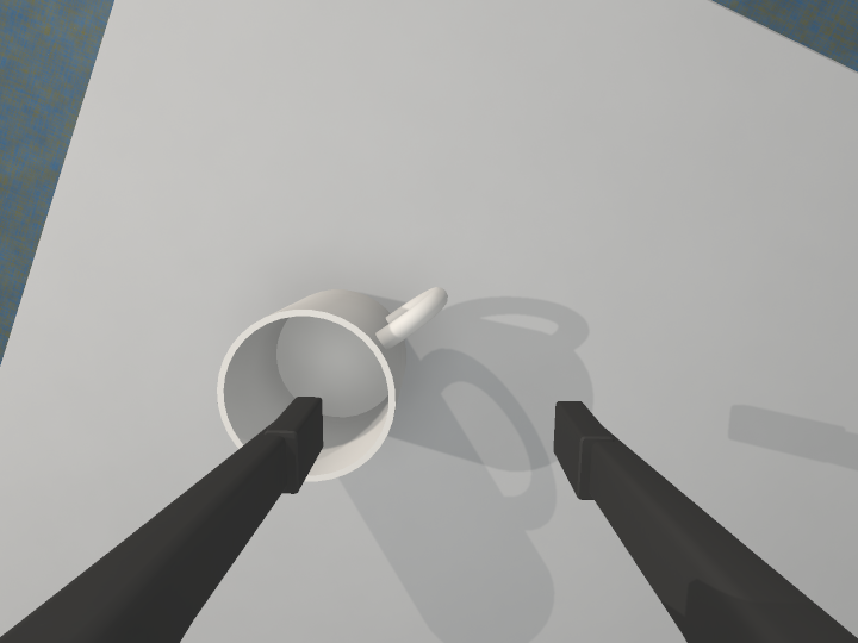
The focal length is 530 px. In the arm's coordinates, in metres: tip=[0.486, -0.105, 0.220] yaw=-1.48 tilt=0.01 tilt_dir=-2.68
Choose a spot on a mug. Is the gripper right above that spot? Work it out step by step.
Mug: at (324, 370)
Where the gripper would land: (438, 335)
Offset right in the picture ≈ -0.068 m
Offset up in the picture ≈ -0.022 m
Picture right, in the arm's axes = (cos(yaw), sin(yaw)) = (cos(-1.48), sin(-1.48)) = (0.091, -0.996)
Picture up, in the arm's axes = (-sin(yaw), cos(yaw)) = (0.996, 0.091)
Move = offset right · picture right + offset up · picture up = -0.068 · (0.091, -0.996) + (-0.022) · (0.996, 0.091) = (-0.028, 0.066) m
Goal = tip + move = (0.486, -0.105) + (-0.028, 0.066) = (0.458, -0.039) m
Distance to move = √((-0.028)² + 0.066²) = 0.072 m
Lined up (within 0.02 m)? 0.072 ≥ 0.02, so no
